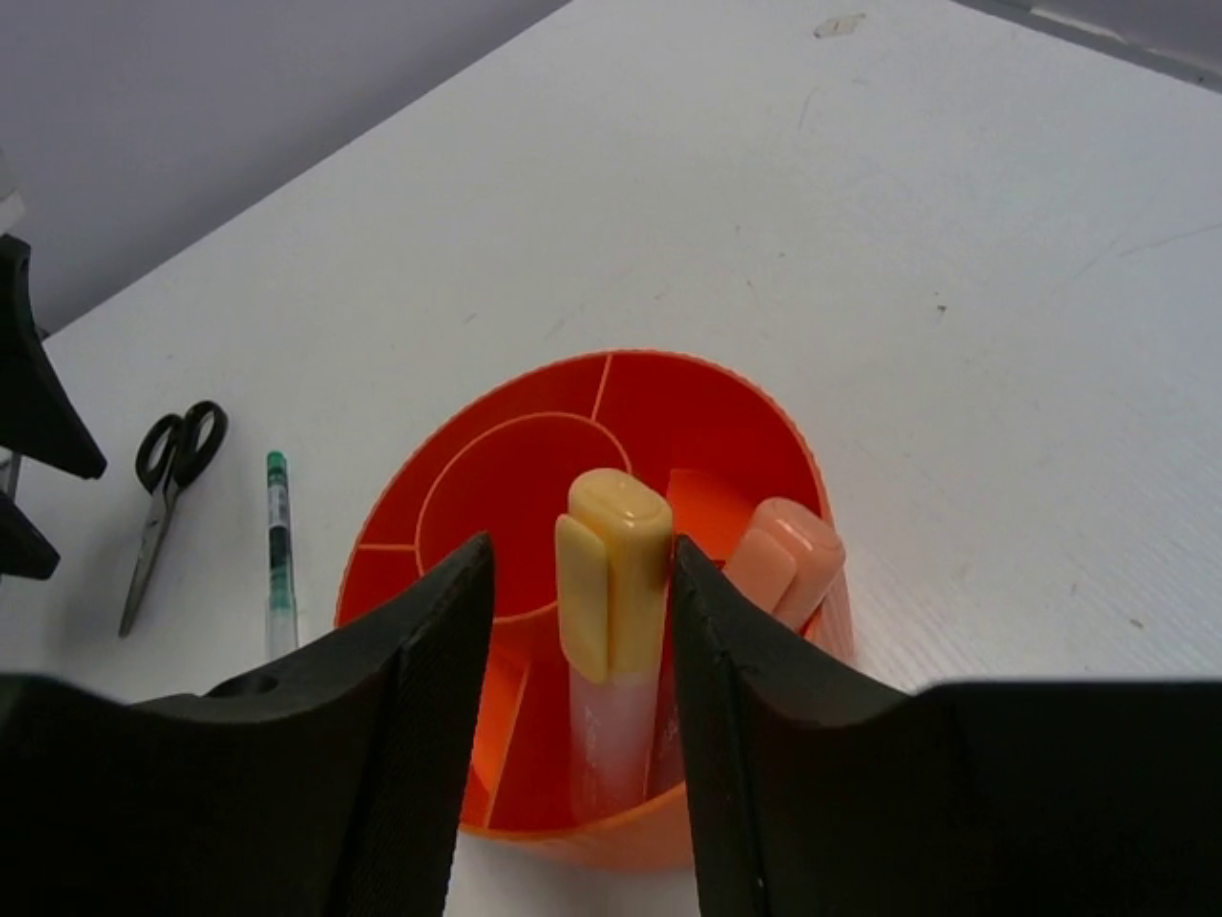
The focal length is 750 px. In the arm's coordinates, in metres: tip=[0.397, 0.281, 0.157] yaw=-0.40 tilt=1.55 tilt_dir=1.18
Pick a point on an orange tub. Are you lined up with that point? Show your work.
Orange tub: pixel (726, 409)
Going straight down, the gripper lands at: (579, 553)
Error right in the picture ~ 0.024 m
Error up in the picture ~ 0.080 m
Picture right, in the arm's axes = (cos(yaw), sin(yaw)) = (cos(-0.40), sin(-0.40)) = (0.921, -0.389)
Picture up, in the arm's axes = (-sin(yaw), cos(yaw)) = (0.389, 0.921)
Move = error right * picture right + error up * picture up = 0.024 * (0.921, -0.389) + 0.080 * (0.389, 0.921) = (0.053, 0.064) m
Target = tip + move = (0.397, 0.281) + (0.053, 0.064) = (0.450, 0.345) m
Length of the move = sqrt(0.053**2 + 0.064**2) = 0.083 m
Lined up (within 0.02 m)? 0.083 >= 0.02, so no
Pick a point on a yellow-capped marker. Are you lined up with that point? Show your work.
Yellow-capped marker: pixel (615, 554)
Going straight down, the gripper lands at: (579, 553)
Error right in the picture ~ 0.008 m
Error up in the picture ~ -0.004 m
Picture right, in the arm's axes = (cos(yaw), sin(yaw)) = (cos(-0.40), sin(-0.40)) = (0.921, -0.389)
Picture up, in the arm's axes = (-sin(yaw), cos(yaw)) = (0.389, 0.921)
Move = error right * picture right + error up * picture up = 0.008 * (0.921, -0.389) + (-0.004) * (0.389, 0.921) = (0.006, -0.007) m
Target = tip + move = (0.397, 0.281) + (0.006, -0.007) = (0.403, 0.274) m
Length of the move = sqrt(0.006**2 + (-0.007)**2) = 0.009 m
Lined up (within 0.02 m)? 0.009 < 0.02, so yes
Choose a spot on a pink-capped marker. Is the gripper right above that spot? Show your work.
Pink-capped marker: pixel (793, 558)
Going straight down, the gripper lands at: (579, 553)
Error right in the picture ~ 0.038 m
Error up in the picture ~ 0.010 m
Picture right, in the arm's axes = (cos(yaw), sin(yaw)) = (cos(-0.40), sin(-0.40)) = (0.921, -0.389)
Picture up, in the arm's axes = (-sin(yaw), cos(yaw)) = (0.389, 0.921)
Move = error right * picture right + error up * picture up = 0.038 * (0.921, -0.389) + 0.010 * (0.389, 0.921) = (0.039, -0.006) m
Target = tip + move = (0.397, 0.281) + (0.039, -0.006) = (0.436, 0.275) m
Length of the move = sqrt(0.039**2 + (-0.006)**2) = 0.039 m
Lined up (within 0.02 m)? 0.039 >= 0.02, so no
